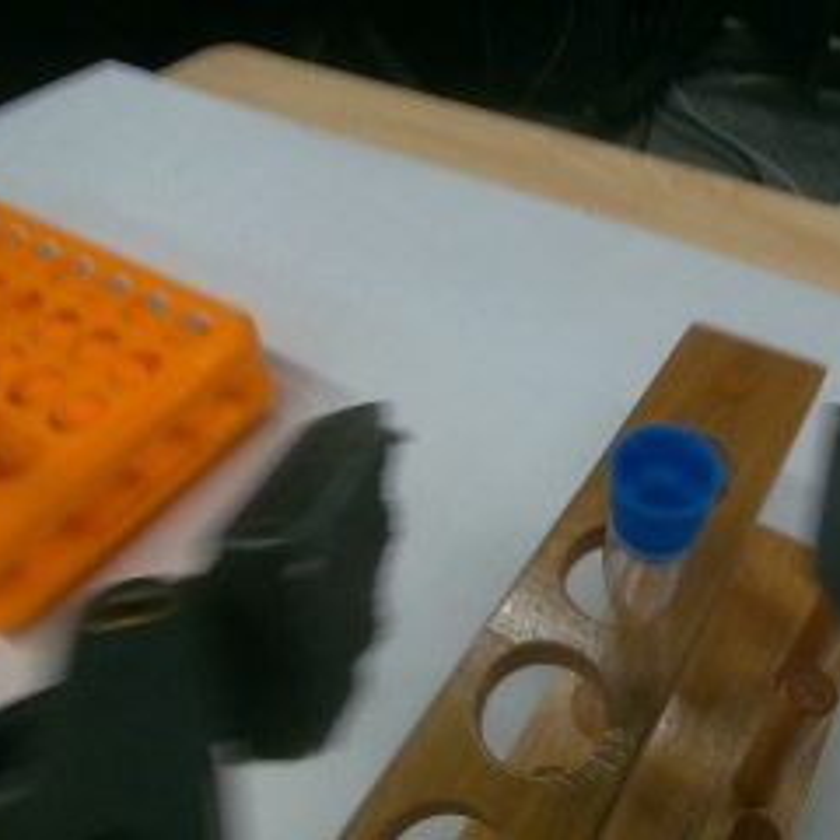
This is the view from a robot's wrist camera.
Grasp planning: width of the blue cap @ (666, 456)?
Answer: About 0.015 m, judging by the image.
From where the camera stands, is the blue cap @ (666, 456) or the orange rack closer?
Answer: Should be the blue cap.
